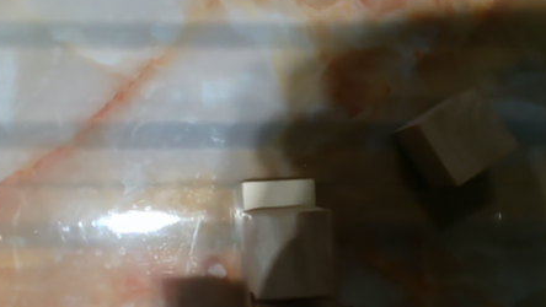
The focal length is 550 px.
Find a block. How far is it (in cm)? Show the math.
Pixel: (456, 139)
Edge pixels: (434, 107), (478, 172)
Apparent size = √((478 − 434)² + (172 − 107)²) = 78 px
Actual size ≈ 3.1 cm
Distance = focal length × actual size / apparent size = 550 × 3.1 / 78 = 21.9 cm
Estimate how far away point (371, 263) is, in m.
0.253
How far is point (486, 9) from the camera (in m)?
0.254
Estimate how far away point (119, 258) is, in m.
0.251
